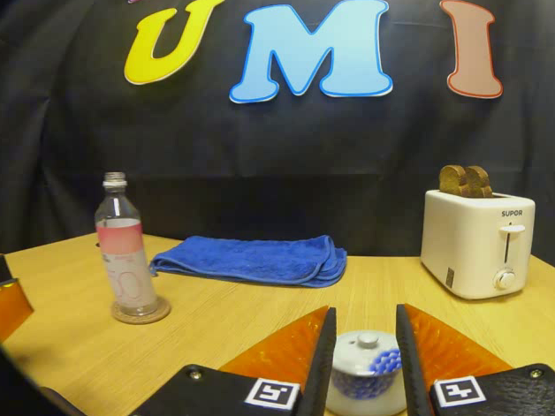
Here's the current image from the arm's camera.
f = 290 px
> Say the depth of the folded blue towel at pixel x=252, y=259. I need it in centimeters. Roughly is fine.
51 cm
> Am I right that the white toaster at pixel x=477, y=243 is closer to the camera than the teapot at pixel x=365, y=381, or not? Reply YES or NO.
NO
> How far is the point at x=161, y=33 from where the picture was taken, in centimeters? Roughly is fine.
61 cm
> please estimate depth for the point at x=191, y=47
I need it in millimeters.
582 mm
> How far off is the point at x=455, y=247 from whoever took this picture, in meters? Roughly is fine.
0.33 m
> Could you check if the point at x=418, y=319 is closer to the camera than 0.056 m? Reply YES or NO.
NO
